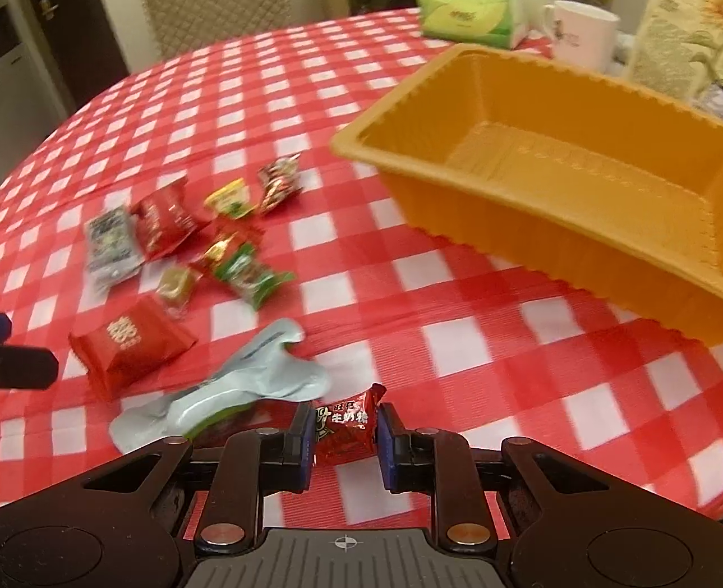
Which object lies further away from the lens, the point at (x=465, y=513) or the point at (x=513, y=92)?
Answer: the point at (x=513, y=92)
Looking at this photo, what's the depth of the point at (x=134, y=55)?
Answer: 46.8 inches
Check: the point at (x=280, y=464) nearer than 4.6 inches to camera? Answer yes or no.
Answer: yes
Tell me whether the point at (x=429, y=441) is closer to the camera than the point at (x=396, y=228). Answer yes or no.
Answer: yes
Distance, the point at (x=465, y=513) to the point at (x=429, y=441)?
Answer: 1.2 inches
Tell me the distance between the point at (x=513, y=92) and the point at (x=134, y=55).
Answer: 57.7 inches
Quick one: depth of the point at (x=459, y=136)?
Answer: 12.7 inches
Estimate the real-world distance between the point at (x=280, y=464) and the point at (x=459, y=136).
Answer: 12.0 inches
